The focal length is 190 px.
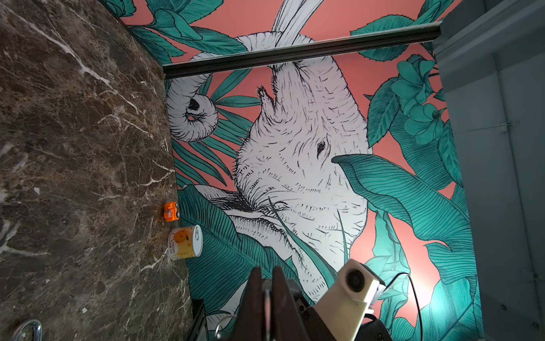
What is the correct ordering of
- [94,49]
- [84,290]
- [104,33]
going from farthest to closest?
[104,33] → [94,49] → [84,290]

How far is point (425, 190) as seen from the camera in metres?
0.69

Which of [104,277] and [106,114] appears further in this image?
[106,114]

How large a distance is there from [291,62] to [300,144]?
0.27 m

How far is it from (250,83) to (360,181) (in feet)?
1.63

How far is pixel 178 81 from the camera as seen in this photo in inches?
26.18

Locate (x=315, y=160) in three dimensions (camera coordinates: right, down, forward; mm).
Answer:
(149, -33, 682)

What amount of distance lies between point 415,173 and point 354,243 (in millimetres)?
306

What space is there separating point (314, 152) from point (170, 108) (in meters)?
0.52

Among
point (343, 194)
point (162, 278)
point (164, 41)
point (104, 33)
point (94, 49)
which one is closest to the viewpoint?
point (94, 49)

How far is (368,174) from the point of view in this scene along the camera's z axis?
684mm

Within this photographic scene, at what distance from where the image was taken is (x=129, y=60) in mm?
418

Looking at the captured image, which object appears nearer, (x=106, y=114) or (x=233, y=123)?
(x=106, y=114)

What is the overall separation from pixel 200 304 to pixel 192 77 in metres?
0.71

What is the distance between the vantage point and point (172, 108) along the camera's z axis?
2.170ft

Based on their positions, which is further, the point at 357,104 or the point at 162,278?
the point at 357,104

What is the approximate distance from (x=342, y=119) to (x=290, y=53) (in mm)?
281

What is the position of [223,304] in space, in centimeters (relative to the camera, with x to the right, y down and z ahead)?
(-16.4, 41.8, 66.1)

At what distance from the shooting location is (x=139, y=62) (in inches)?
17.98

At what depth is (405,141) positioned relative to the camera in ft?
2.26

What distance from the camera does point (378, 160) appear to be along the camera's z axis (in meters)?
0.69

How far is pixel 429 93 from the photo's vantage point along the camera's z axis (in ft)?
2.29

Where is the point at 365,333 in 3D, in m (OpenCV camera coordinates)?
(0.121, 0.197, 0.263)
